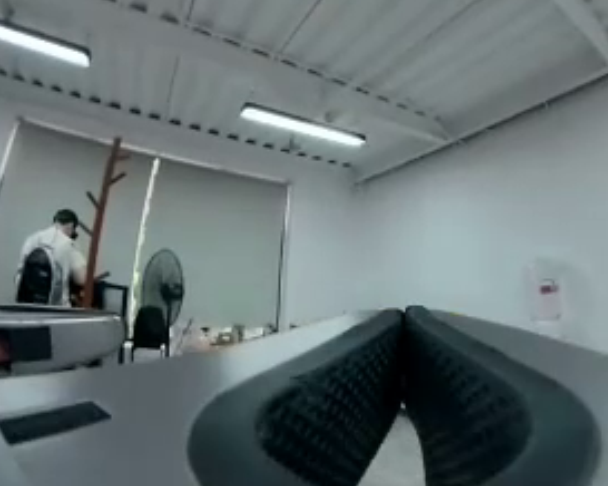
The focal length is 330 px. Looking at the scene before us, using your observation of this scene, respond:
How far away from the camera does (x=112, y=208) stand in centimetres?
466.5

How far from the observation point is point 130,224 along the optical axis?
4.739 m

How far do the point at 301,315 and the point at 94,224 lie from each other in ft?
14.054

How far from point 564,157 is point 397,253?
8.997ft

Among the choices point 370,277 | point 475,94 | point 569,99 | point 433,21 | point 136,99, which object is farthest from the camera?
point 370,277

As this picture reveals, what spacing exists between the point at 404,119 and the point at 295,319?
3511mm

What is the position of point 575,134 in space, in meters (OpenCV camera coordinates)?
(2.548, -0.897, 2.396)

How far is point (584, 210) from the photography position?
2.370m

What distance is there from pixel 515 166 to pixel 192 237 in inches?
173.36

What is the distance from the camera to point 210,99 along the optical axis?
382.3 cm

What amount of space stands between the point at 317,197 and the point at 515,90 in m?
3.667

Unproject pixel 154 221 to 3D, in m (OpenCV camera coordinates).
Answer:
(-2.115, -0.227, 4.891)

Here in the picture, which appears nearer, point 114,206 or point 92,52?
point 92,52

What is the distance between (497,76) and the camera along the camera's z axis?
2659mm

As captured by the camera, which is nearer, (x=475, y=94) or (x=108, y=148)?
(x=475, y=94)

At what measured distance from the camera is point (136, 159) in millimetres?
4774

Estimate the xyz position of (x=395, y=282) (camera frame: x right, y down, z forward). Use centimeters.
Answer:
(128.4, 59.6, 486.8)

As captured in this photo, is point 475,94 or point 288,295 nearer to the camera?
point 475,94

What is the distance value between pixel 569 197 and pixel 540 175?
0.405 meters

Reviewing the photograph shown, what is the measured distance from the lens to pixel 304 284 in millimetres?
5624

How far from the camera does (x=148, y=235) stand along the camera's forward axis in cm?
485.1

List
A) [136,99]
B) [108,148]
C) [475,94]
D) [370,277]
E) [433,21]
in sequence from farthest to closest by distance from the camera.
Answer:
[370,277] → [108,148] → [136,99] → [475,94] → [433,21]

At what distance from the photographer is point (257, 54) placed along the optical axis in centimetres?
281.8
